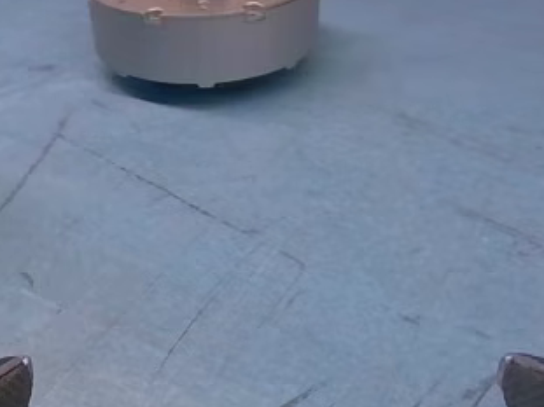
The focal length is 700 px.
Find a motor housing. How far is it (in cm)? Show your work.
Pixel: (205, 7)
Opposite edges: (90, 6), (319, 6)
Apparent span = 319 - 90 = 229 px
Physical span ≈ 8.8 cm
Depth = focal length · physical span / apparent span = 700 · 8.8 / 229 = 26.9 cm
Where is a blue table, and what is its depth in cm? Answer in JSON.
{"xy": [478, 318], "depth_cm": 18.0}
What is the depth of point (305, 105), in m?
0.267
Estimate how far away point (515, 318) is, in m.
0.179
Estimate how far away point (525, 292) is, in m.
0.186
